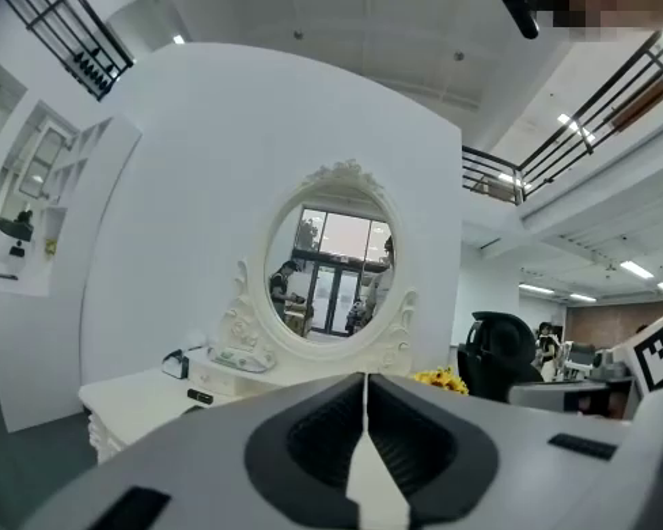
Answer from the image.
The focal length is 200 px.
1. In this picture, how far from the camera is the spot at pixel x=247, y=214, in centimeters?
76 centimeters
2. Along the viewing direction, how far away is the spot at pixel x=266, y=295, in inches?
28 inches
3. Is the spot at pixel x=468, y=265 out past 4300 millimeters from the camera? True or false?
false
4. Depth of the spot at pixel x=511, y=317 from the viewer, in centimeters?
49 centimeters
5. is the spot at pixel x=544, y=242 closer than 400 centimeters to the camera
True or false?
true
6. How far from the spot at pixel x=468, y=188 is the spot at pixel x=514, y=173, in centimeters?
111 centimeters
